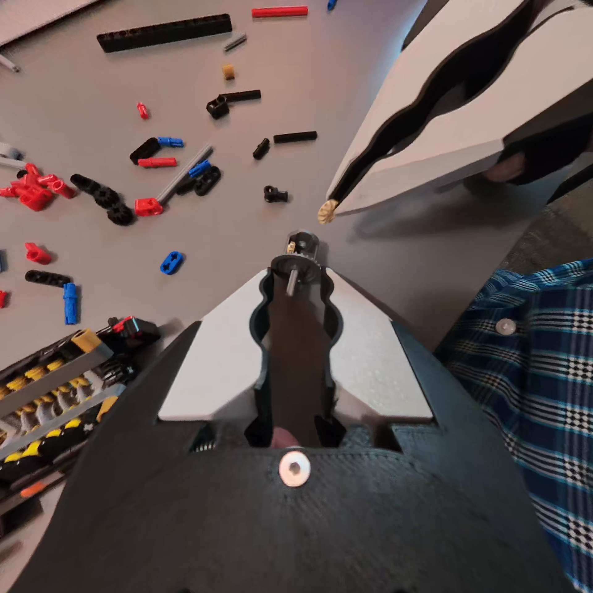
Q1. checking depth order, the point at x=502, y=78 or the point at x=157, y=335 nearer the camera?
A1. The point at x=502, y=78

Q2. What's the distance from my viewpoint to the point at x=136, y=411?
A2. Approximately 0.064m

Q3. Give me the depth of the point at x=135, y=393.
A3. Approximately 0.068m

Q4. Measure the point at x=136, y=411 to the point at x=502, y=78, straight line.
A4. Approximately 0.153m

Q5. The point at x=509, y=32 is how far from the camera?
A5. Approximately 0.089m

